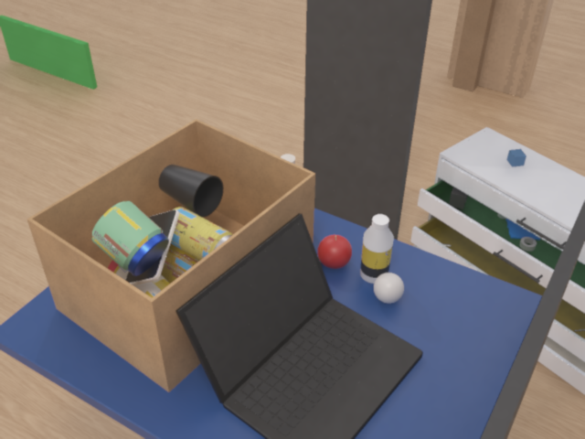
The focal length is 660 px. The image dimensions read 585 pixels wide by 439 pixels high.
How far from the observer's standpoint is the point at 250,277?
1102mm

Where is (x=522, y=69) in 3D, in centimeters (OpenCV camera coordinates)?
(117.8, -76.6, 339.5)

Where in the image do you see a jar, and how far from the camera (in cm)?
(130,238), 103.7 cm

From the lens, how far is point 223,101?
3438 millimetres

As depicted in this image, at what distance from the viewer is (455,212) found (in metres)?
2.227

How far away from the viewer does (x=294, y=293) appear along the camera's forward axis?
117.6cm

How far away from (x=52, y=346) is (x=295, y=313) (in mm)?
435

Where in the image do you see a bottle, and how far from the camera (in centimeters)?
[377,249], 123.8 centimeters

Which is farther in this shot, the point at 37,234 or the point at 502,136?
the point at 502,136

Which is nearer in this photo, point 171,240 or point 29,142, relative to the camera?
point 171,240

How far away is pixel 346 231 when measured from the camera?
1413 mm

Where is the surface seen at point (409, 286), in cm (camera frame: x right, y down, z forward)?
(22.7, 13.1, 129.1)

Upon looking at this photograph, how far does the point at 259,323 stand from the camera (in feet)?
3.672

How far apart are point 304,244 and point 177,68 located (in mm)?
2755

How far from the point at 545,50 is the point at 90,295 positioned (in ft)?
11.587

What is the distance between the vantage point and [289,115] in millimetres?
3333

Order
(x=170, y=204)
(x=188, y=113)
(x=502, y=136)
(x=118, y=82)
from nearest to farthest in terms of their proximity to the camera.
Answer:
(x=170, y=204)
(x=502, y=136)
(x=188, y=113)
(x=118, y=82)

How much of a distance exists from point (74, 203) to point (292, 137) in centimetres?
208.7

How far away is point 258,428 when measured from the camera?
103.8cm
